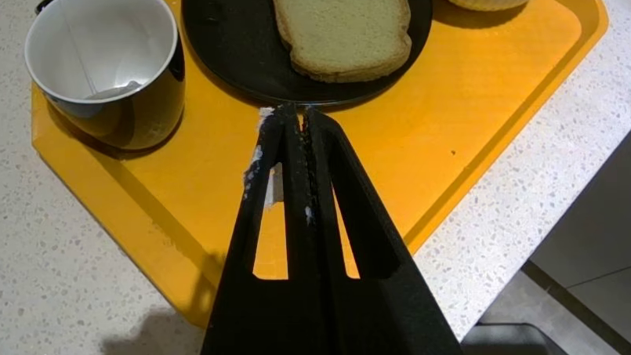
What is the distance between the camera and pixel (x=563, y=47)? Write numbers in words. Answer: forty-three centimetres
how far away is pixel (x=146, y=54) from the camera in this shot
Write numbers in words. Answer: thirty-four centimetres
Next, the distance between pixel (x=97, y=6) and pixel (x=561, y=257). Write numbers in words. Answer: one hundred centimetres
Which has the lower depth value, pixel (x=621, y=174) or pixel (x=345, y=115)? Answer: pixel (x=345, y=115)
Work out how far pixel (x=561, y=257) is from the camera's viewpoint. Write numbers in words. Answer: one hundred five centimetres
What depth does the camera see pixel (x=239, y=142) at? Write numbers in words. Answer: thirty-seven centimetres
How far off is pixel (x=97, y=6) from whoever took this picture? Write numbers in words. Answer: thirty centimetres
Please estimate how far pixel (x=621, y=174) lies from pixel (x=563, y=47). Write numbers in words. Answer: forty-five centimetres
